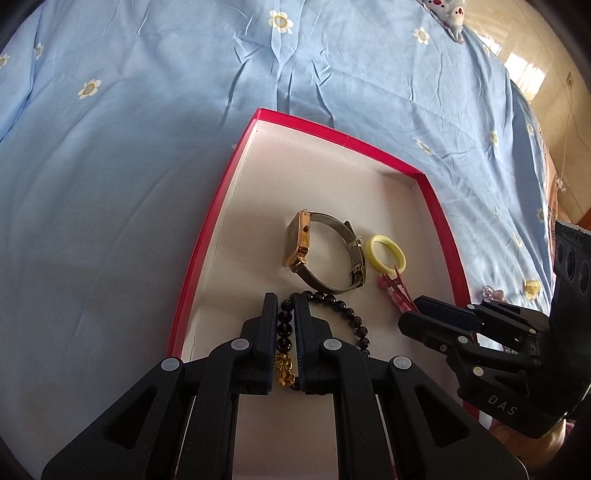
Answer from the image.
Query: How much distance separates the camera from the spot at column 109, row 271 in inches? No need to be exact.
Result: 4
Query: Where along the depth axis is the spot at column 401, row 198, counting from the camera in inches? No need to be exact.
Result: 9
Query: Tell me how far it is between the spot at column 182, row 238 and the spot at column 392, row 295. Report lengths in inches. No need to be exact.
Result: 6
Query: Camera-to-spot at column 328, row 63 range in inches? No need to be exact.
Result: 12
